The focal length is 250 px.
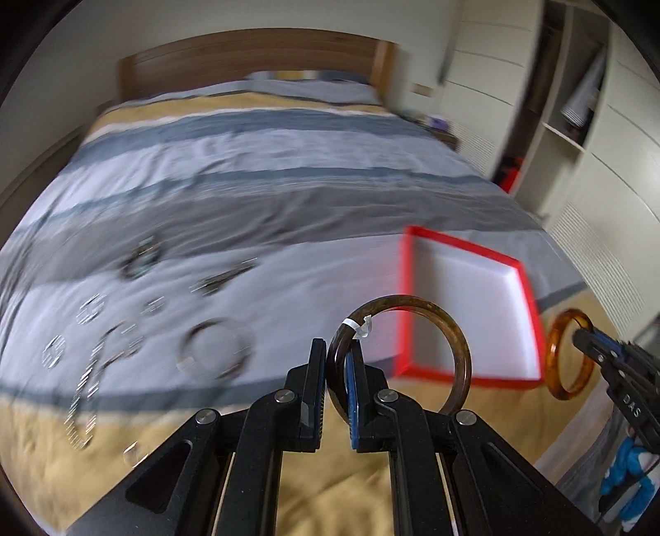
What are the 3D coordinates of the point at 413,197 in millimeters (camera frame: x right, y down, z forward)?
(162, -172, 489)

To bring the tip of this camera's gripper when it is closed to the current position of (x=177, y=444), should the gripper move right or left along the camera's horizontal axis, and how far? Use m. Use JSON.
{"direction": "left", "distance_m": 0.041}

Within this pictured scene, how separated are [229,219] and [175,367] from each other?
24.4 centimetres

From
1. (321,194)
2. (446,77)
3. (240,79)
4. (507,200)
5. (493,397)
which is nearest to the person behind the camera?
(493,397)

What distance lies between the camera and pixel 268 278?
0.998 feet

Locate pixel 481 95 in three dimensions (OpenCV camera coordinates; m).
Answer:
(0.973, -1.239, 1.142)

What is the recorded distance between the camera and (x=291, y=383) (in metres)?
0.087

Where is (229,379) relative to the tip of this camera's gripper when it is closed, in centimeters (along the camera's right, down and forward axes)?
(-10.0, 5.9, 8.3)

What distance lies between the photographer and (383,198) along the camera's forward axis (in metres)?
0.466

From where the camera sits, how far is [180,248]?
0.315 meters

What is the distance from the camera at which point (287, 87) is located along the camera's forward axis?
41.89 inches

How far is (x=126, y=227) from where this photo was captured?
32.5 cm

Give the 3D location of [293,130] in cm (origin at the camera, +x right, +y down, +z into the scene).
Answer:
(-13.5, -49.1, 71.6)

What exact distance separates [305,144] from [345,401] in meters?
0.693

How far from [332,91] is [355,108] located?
0.202m

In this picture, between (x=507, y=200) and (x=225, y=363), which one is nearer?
(x=225, y=363)

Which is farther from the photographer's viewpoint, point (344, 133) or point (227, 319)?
point (344, 133)

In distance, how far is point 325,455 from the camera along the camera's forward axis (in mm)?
180

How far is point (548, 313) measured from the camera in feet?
1.034

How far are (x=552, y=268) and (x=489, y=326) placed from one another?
303mm

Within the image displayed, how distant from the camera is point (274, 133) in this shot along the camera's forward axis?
0.679m

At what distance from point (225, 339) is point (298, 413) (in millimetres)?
200

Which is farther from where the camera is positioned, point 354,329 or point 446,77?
point 446,77

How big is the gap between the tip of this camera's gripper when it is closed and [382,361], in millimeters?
139

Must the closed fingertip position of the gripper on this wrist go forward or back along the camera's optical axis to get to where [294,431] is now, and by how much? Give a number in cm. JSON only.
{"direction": "back", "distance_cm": 6.7}

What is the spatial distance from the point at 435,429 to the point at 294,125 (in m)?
0.919

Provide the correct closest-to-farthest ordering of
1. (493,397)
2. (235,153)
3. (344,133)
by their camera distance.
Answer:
(493,397), (235,153), (344,133)
